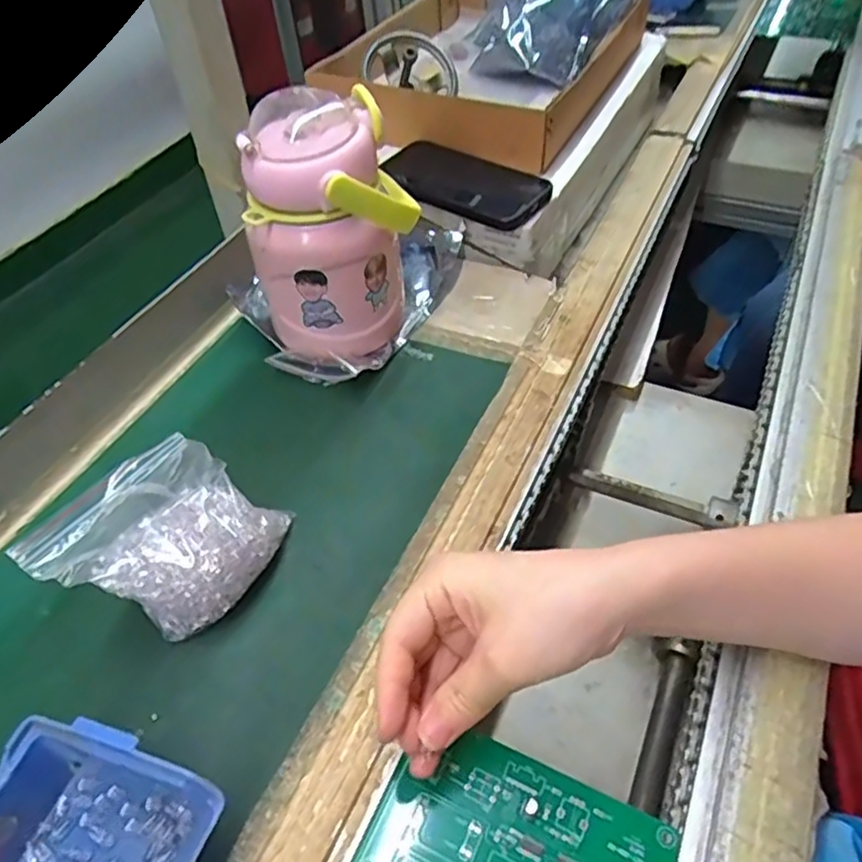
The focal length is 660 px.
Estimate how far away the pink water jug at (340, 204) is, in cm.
45.2
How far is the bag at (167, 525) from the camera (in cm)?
36.5
